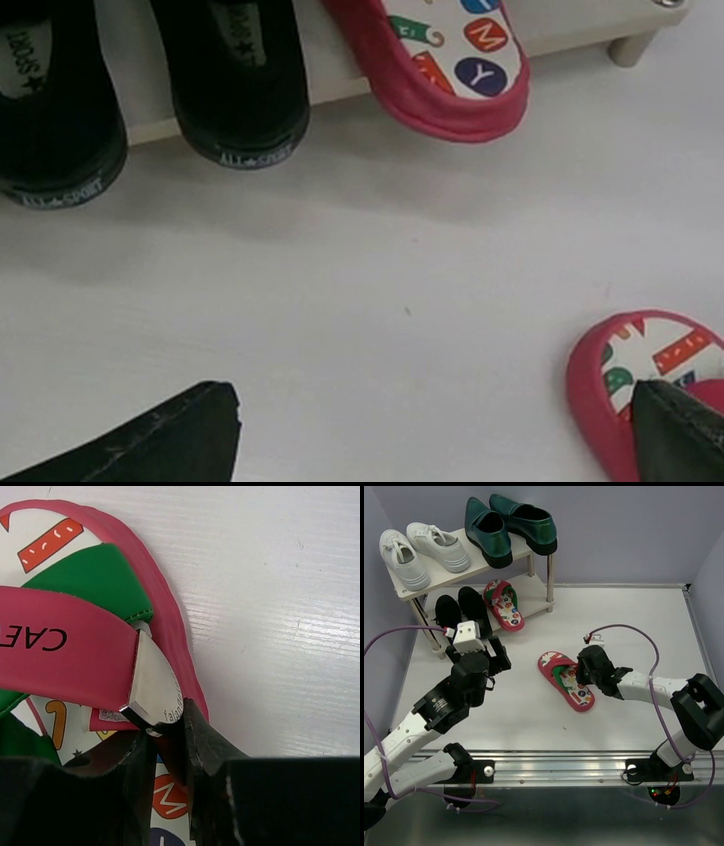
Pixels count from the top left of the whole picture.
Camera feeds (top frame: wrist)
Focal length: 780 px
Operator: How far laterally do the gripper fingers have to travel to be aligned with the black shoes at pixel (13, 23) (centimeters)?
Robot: 20.2 cm to the left
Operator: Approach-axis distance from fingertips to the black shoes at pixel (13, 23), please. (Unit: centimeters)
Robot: 24.6 cm
